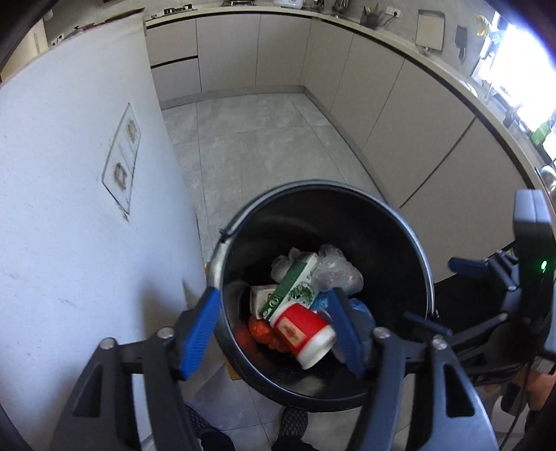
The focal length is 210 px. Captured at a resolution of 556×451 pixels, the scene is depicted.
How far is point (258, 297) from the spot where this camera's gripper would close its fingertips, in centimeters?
20.0

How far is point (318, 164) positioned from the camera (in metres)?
1.138

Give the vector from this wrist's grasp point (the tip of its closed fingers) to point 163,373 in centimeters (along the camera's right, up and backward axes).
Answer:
(-3.4, -0.9, 8.0)

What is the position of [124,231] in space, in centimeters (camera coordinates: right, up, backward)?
(-17.7, 0.6, -21.2)

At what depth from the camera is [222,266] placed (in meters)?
0.176

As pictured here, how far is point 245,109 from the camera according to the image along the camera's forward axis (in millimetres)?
1328

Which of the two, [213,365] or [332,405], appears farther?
[213,365]

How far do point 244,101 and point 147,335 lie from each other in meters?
1.652

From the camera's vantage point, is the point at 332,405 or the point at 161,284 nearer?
the point at 332,405

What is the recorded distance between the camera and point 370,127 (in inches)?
37.83

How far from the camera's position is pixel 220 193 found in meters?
0.986

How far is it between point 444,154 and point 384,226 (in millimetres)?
725

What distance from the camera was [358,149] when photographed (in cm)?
114.2

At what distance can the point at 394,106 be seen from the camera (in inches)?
29.18

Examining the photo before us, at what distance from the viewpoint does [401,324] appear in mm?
137

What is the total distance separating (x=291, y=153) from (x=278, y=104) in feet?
1.929

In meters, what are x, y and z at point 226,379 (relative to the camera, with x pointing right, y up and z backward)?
(-0.170, -0.536, -0.648)

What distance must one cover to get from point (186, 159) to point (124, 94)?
92.2cm

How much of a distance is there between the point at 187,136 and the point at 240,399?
4.648 ft

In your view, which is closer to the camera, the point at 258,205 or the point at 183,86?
the point at 258,205

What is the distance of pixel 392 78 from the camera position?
66.2cm

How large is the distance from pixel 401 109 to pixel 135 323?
113.8 cm

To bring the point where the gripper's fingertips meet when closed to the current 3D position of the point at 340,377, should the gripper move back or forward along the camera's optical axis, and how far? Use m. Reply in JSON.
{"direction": "forward", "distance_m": 0.060}

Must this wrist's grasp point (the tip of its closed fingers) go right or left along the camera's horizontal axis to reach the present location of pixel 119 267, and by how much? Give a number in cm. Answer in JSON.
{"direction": "left", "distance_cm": 16.1}

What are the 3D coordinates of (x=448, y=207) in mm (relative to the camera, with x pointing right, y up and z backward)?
(729, 119, -645)

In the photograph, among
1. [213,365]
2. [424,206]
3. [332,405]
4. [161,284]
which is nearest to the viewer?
[332,405]

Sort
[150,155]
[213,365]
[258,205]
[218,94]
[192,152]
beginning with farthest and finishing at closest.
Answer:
[218,94] > [192,152] > [213,365] > [150,155] > [258,205]
